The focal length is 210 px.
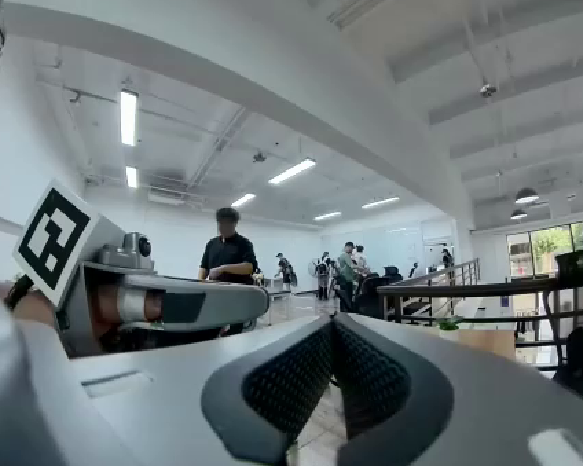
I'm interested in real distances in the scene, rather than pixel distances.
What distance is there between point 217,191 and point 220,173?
94.5 centimetres

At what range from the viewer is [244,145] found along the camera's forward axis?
3.953m

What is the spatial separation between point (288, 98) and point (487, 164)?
226.89 inches

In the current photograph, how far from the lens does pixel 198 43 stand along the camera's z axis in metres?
0.792

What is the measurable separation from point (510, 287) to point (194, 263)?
669.7 cm

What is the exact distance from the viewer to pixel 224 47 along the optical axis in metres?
0.874

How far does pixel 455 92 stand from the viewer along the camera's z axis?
2192mm

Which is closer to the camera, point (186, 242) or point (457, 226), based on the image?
point (457, 226)

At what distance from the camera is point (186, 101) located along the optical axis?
262.8 cm

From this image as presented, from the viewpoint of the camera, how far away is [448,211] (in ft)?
11.468

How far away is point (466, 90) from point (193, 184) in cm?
650.3

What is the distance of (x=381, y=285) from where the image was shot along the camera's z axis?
1758 mm

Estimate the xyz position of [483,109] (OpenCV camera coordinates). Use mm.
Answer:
(3247, -2167, 2260)

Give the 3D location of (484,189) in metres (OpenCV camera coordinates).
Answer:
(6.055, -1.331, 4.708)

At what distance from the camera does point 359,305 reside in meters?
1.767

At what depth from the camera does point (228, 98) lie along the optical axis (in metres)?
1.103

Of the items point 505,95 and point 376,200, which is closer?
point 505,95

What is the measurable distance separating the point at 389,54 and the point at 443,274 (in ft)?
10.713

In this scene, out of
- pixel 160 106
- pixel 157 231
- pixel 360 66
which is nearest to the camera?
pixel 360 66

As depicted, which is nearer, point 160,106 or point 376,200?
point 160,106

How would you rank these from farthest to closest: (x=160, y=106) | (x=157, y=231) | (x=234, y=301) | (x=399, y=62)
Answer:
1. (x=157, y=231)
2. (x=160, y=106)
3. (x=399, y=62)
4. (x=234, y=301)

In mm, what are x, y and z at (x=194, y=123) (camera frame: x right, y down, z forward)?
(-1675, -1764, 3150)

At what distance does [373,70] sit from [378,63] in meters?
0.310
